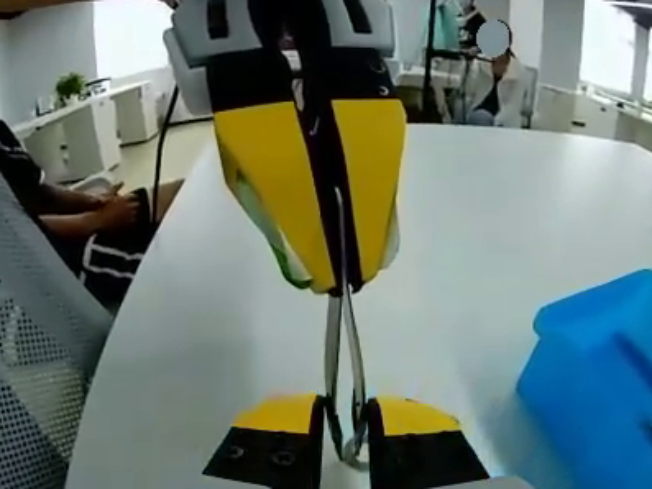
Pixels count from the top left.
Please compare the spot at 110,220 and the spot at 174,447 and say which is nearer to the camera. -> The spot at 174,447.
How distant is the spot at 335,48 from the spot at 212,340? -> Around 0.171 meters.
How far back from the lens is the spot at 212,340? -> Around 0.195 meters.
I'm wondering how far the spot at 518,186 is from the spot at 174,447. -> Around 0.441 meters.
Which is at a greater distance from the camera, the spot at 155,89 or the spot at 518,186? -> The spot at 155,89.
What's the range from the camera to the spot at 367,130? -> Around 0.085 meters.
